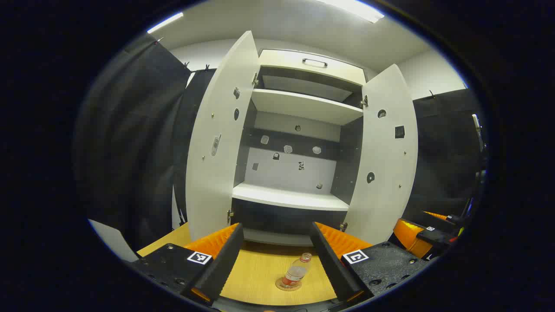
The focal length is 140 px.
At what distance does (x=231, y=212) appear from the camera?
1.473 feet

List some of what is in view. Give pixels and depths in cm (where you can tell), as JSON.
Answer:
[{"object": "small clear bottle", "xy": [296, 271]}, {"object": "white cabinet", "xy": [299, 143], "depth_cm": 74.2}, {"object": "handle", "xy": [314, 62], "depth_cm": 45.3}]

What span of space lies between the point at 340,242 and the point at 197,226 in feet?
0.866

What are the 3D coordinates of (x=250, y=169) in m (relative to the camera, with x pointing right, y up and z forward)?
(-0.143, -0.064, 0.735)

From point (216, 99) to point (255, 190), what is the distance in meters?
0.450

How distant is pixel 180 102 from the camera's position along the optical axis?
81.4cm

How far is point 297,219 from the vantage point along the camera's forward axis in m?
0.681

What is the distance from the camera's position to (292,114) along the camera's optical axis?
2.376ft

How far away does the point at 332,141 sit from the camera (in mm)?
744

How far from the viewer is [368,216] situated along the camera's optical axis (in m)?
0.328

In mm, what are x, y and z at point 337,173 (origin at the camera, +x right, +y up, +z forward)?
(327, -89, 701)

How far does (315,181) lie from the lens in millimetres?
739

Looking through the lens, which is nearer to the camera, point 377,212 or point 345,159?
point 377,212

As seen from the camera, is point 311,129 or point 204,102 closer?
point 204,102

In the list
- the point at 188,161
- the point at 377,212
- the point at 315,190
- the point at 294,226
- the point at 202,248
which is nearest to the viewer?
the point at 202,248

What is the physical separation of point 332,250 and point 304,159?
2.211 feet

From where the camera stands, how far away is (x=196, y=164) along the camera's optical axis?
22.0cm

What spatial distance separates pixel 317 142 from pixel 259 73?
514 millimetres
